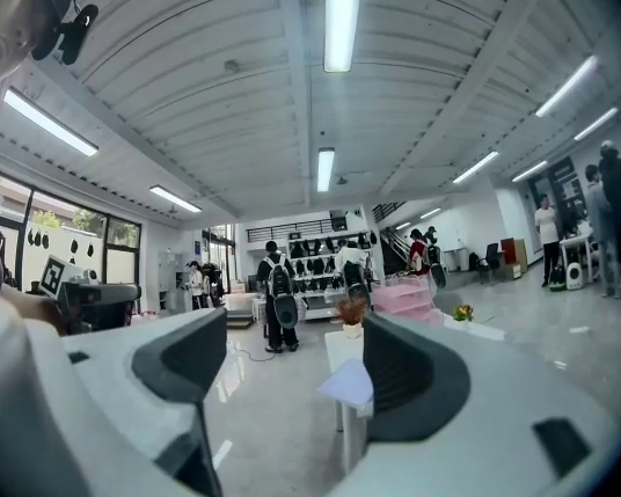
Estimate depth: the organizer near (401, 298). roughly 0.86 m
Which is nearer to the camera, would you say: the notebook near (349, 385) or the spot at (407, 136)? the notebook near (349, 385)
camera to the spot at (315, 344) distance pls roughly 2.69 m
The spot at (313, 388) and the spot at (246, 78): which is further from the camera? the spot at (313, 388)
